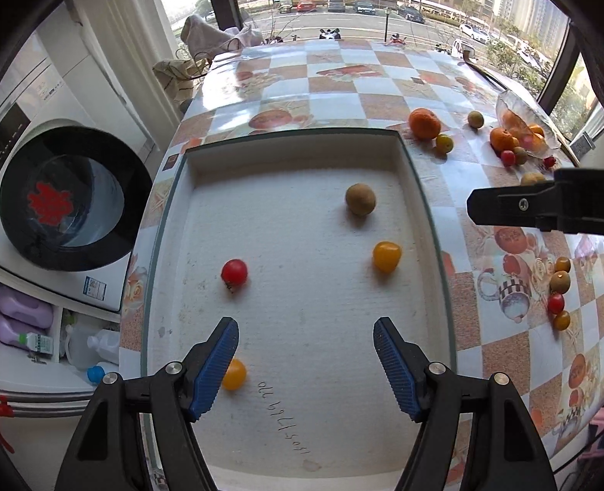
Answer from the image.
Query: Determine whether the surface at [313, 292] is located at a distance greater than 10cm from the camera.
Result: yes
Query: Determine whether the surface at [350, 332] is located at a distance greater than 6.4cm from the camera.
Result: yes
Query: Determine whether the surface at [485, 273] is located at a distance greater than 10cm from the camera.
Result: yes
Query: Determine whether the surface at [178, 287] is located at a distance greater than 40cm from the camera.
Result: no
